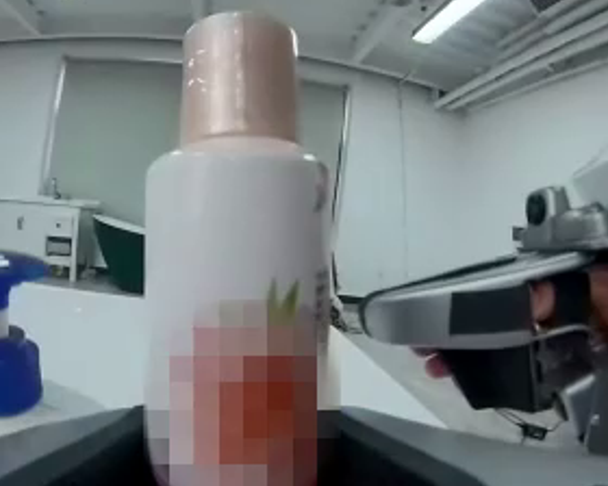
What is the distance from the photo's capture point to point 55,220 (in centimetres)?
272.7

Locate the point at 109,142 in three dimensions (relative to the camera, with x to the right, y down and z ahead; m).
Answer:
(-2.266, -1.231, 3.336)

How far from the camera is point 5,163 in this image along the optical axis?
114.64 inches

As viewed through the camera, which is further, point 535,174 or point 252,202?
point 535,174

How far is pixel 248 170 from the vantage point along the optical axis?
0.075 metres

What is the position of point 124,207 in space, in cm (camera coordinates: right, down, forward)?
(-209.3, -43.4, 345.3)

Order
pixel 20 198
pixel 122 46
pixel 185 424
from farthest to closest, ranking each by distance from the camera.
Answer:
pixel 122 46 > pixel 20 198 > pixel 185 424

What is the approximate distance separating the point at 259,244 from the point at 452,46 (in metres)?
4.372

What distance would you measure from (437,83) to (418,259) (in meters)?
2.282

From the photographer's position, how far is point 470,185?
4.214m

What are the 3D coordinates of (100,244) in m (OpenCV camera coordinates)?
(-1.912, 0.009, 2.710)

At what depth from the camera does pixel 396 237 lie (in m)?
4.232

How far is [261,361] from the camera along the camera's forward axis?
0.076 m

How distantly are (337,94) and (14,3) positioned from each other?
392.0cm

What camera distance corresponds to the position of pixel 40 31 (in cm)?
266.5

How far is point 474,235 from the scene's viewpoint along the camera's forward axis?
4111 millimetres

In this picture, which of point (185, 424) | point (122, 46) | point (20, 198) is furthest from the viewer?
point (122, 46)

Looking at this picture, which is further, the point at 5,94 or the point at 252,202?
the point at 5,94

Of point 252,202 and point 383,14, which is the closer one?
point 252,202

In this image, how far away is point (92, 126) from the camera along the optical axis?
3.261 metres

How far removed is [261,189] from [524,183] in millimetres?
4210

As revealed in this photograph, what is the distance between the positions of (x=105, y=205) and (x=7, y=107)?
188.5cm

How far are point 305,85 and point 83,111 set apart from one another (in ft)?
9.096
